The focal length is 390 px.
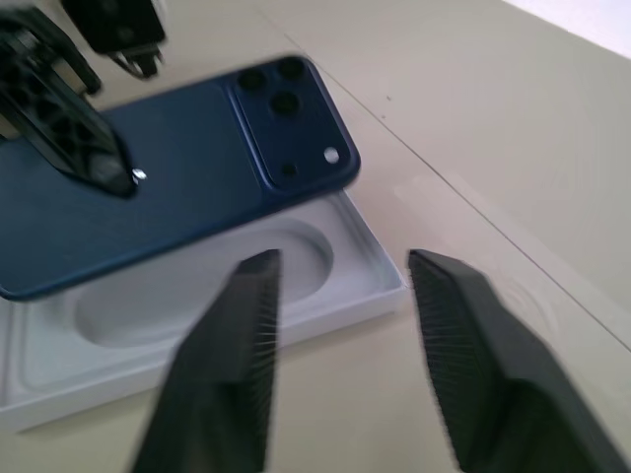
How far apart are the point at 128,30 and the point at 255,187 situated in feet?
0.392

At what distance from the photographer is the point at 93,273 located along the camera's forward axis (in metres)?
0.148

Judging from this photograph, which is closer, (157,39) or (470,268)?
(470,268)

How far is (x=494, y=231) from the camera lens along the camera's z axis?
249 mm

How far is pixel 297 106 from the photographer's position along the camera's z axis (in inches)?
6.98

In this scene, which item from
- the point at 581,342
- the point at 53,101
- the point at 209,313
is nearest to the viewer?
the point at 209,313

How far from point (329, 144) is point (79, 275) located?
11.4 centimetres

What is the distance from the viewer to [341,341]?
0.182 meters

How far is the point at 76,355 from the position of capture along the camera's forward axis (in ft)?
0.573

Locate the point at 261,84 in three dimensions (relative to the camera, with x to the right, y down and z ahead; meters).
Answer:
(-0.022, -0.070, 0.179)

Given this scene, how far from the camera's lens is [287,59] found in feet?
0.606

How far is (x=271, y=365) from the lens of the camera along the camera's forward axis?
7.4 cm

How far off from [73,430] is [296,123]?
15.9 cm

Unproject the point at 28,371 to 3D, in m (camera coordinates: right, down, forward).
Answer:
(-0.124, 0.060, 0.169)

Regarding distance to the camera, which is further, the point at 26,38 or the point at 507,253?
the point at 507,253

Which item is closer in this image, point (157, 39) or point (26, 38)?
point (26, 38)

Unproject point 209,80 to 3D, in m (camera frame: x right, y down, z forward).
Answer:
(-0.046, -0.072, 0.179)

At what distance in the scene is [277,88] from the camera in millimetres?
179

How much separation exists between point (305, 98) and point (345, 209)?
0.082 meters

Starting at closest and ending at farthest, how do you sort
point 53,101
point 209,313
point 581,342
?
point 209,313, point 53,101, point 581,342

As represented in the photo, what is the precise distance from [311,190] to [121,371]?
115 mm

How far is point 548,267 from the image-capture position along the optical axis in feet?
0.759
